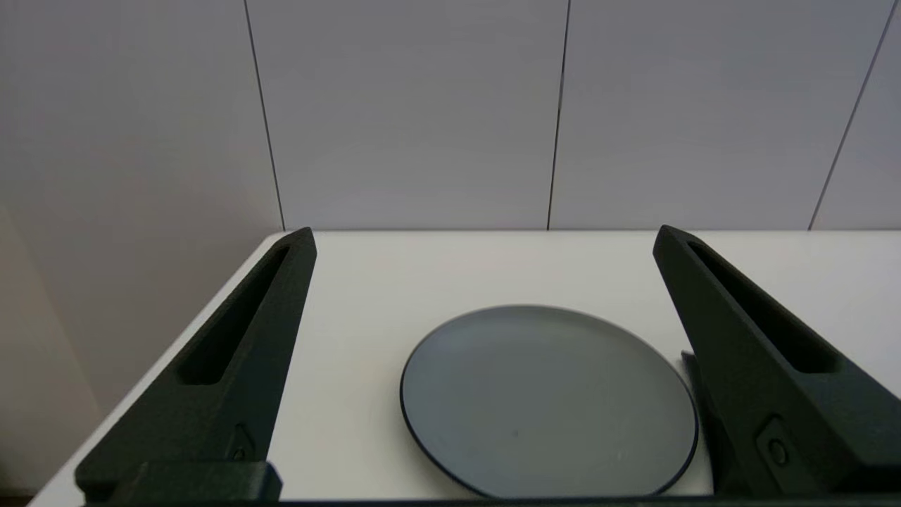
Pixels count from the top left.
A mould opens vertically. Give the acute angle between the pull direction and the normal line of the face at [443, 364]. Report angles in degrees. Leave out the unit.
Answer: 17
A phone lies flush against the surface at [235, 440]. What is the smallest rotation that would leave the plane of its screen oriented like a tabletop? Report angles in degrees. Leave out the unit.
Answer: 90
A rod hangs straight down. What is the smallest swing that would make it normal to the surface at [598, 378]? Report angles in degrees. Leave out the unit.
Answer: 7
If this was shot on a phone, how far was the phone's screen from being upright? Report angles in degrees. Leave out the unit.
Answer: 26
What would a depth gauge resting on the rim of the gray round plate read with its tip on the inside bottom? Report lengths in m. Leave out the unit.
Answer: 0.017
